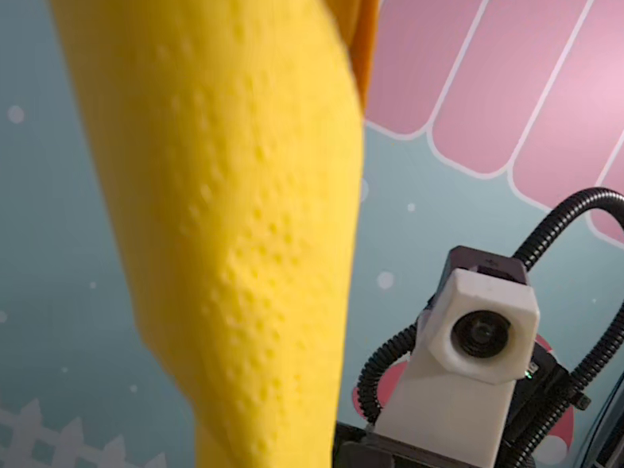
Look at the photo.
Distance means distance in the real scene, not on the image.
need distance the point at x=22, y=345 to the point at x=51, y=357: About 4.0 cm.
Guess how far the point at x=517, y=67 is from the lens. About 64.7 cm.
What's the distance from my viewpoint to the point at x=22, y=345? About 64.9 cm.
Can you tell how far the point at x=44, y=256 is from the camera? About 63.9 cm.
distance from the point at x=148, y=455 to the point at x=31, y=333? About 21.6 cm.
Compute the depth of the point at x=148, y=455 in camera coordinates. About 67.4 cm.
